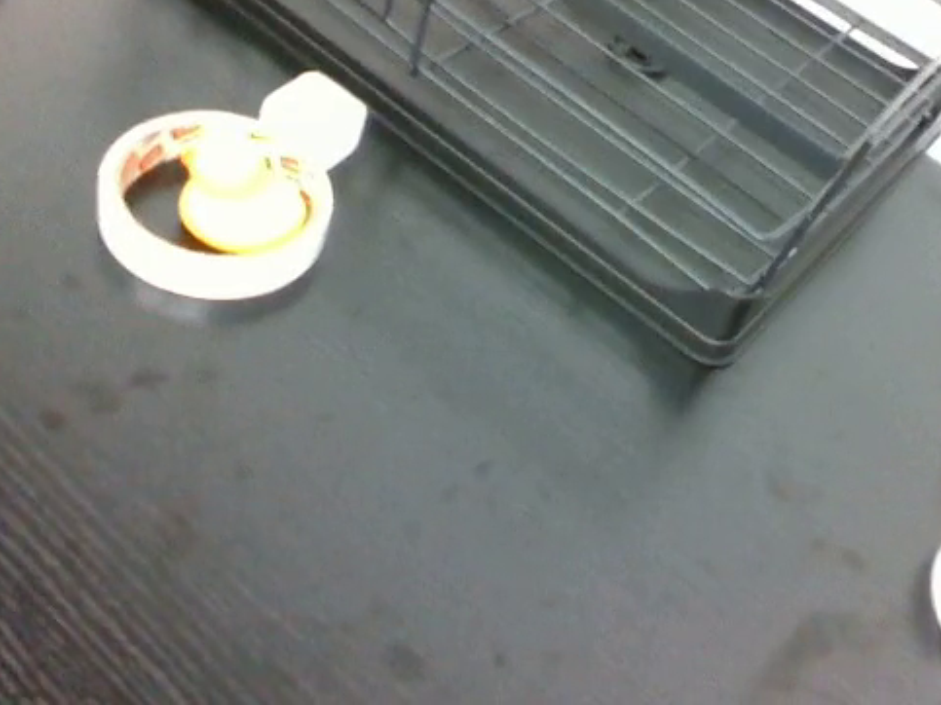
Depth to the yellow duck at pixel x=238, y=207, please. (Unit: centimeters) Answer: Approximately 50.3 centimeters.
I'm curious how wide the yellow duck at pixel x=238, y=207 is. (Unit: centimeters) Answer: Around 5.3 centimeters, I'd say.
